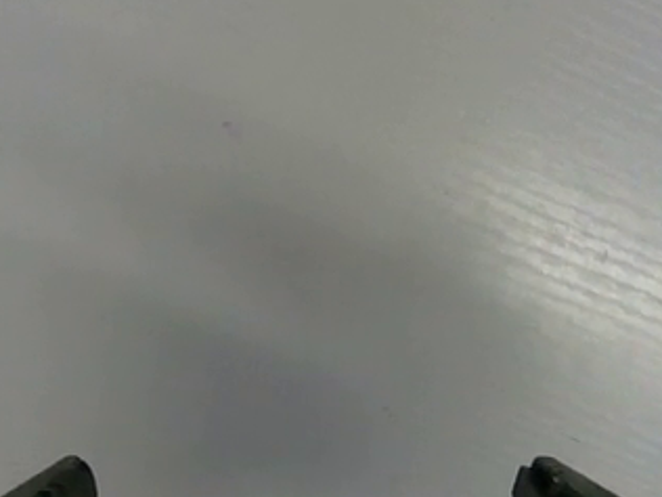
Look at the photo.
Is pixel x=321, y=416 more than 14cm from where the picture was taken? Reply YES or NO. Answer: YES
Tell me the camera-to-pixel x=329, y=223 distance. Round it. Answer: 28cm
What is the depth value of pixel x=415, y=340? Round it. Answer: 27cm
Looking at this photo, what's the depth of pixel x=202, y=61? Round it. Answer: 28cm
